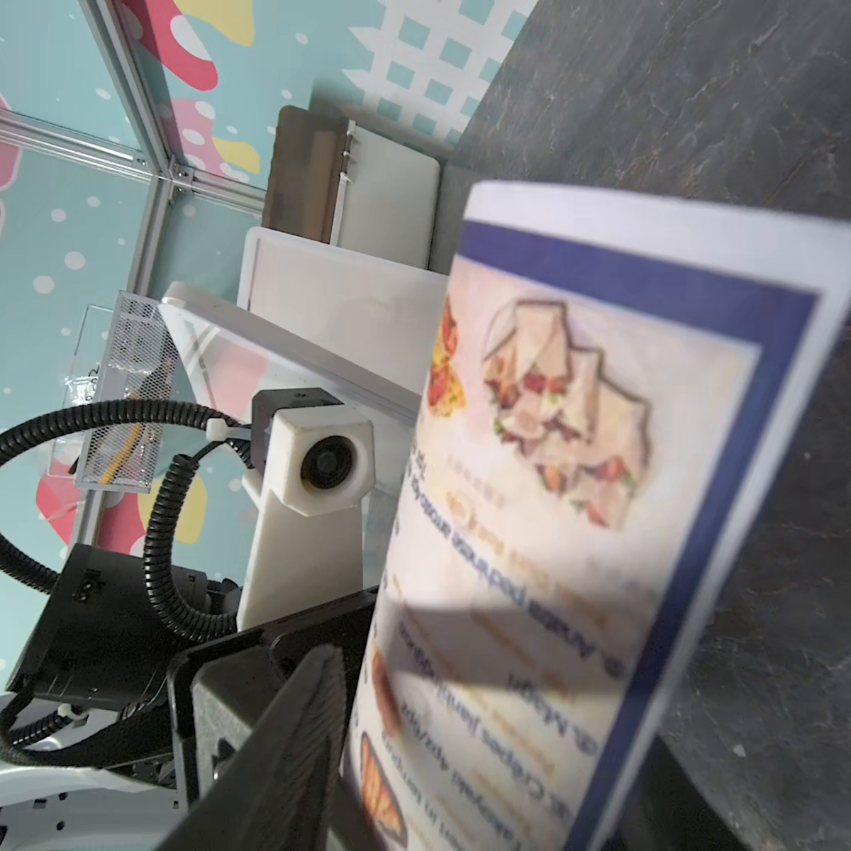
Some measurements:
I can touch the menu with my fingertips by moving 22 millimeters to the right, 72 millimeters up and 8 millimeters back.
